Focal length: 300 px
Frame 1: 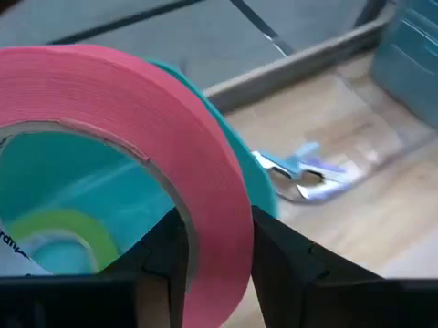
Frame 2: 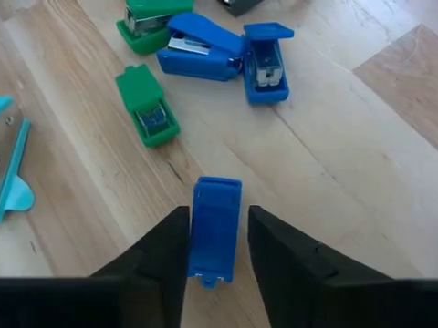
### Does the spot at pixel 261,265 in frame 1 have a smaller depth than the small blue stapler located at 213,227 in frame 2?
Yep

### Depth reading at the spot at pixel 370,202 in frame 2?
0.130 m

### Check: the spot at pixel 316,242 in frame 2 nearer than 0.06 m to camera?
Nope

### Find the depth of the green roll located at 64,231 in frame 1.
0.257 m

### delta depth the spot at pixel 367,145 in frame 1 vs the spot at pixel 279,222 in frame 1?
0.271 m

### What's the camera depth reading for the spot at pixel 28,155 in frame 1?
0.246 m

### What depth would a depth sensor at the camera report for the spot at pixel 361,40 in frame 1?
0.436 m

